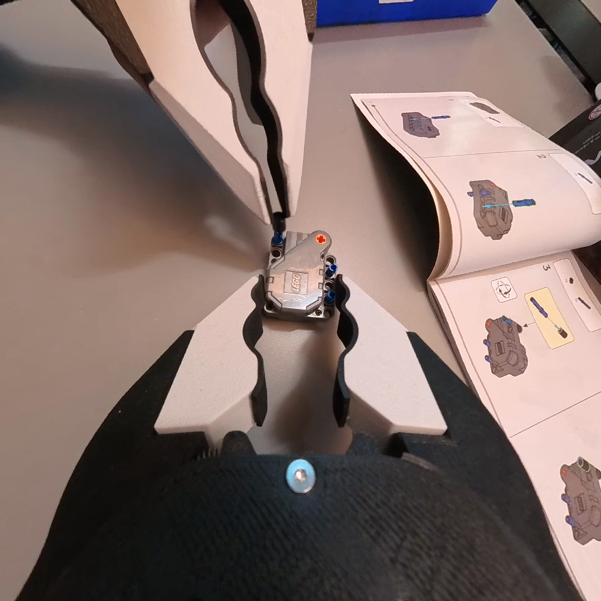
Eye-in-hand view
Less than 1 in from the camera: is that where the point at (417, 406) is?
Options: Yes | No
No

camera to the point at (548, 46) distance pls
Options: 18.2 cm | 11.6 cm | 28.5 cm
28.5 cm

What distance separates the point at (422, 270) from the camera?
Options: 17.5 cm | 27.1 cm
17.5 cm

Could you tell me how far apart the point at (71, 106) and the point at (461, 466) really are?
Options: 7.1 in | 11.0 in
11.0 in

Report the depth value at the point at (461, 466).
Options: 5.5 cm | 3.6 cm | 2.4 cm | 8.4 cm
5.5 cm

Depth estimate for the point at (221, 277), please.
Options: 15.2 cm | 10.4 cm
15.2 cm

